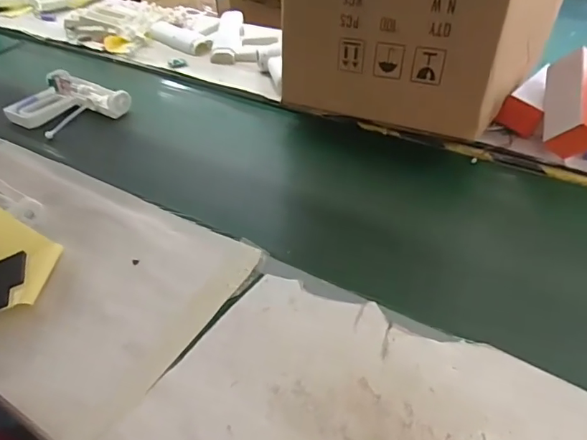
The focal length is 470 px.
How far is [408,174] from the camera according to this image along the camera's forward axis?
0.908 m

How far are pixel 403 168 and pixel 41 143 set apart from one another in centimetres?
76.3

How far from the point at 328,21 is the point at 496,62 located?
27.9 cm

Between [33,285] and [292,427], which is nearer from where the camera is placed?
[292,427]

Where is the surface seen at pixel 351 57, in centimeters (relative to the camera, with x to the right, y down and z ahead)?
(9.7, -27.5, 84.5)

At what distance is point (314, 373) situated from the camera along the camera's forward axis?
52.0 centimetres

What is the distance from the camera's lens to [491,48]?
2.417ft

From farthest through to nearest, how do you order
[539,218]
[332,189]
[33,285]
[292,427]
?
[332,189], [539,218], [33,285], [292,427]

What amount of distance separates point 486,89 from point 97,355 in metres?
0.679

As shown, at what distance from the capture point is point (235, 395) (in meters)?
0.492

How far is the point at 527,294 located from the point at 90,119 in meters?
0.945

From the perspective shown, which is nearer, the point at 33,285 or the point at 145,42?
the point at 33,285

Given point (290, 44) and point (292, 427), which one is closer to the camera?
point (292, 427)

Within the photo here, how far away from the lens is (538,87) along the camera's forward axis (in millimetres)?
918

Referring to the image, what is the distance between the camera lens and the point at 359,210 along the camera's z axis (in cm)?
92.7

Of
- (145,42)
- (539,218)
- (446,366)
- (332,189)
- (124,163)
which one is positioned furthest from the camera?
(145,42)

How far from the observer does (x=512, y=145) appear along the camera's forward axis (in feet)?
2.889

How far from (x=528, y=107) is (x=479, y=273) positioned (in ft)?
0.995

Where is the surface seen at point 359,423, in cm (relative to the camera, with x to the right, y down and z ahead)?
(6.7, 20.8, 47.4)

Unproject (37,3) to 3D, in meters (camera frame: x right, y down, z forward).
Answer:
(-0.900, -0.761, 1.658)

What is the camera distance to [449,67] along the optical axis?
771 millimetres

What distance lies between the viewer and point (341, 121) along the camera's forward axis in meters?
0.996

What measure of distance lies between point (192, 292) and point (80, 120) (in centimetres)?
63.6
